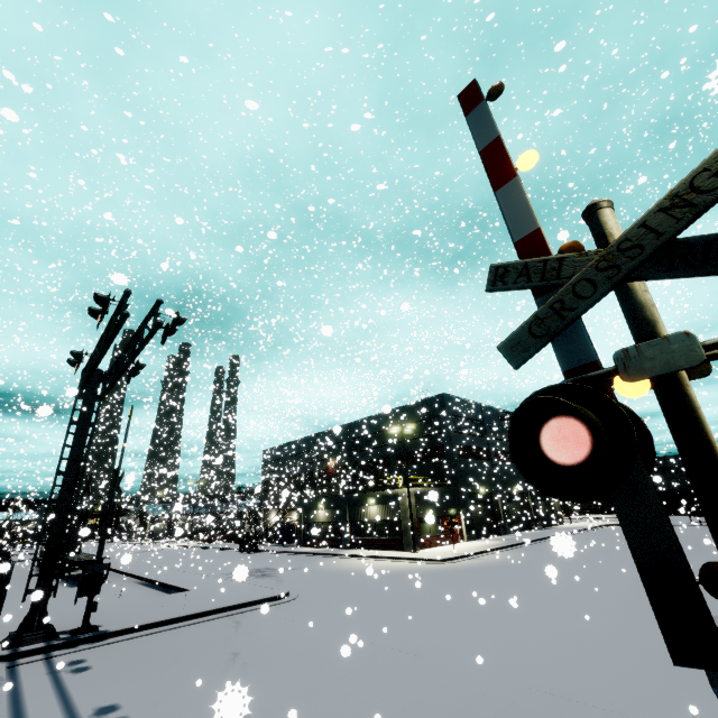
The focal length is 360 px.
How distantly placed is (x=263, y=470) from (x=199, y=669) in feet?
174

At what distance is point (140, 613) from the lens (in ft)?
46.3

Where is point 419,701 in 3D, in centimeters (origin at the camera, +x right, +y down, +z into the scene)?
(115, 654, 686)

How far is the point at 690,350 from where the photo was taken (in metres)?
2.07

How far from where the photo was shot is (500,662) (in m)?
8.35

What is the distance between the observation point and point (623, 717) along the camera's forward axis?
5980 mm

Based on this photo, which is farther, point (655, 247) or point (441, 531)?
point (441, 531)

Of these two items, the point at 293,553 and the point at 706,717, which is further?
the point at 293,553

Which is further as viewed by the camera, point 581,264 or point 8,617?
point 8,617

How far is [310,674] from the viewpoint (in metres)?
8.34

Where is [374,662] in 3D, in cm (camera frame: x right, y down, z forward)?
(37, 744, 880)

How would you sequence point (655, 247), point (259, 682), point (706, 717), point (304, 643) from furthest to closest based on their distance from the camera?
point (304, 643) > point (259, 682) > point (706, 717) > point (655, 247)

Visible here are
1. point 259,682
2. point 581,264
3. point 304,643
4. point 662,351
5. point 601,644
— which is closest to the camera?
point 662,351

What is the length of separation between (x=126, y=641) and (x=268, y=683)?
6.90 m

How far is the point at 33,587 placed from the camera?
80.7ft

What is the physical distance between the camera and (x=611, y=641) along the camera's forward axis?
920cm

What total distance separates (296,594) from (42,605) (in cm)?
950

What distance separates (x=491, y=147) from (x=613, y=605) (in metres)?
15.4

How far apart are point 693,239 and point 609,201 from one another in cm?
70

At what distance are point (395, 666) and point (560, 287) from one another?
9660 mm

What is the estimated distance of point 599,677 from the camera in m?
7.38

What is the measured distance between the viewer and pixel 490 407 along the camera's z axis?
4712 cm

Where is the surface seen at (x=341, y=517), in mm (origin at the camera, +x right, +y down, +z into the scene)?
(-1754, 16015, 36219)
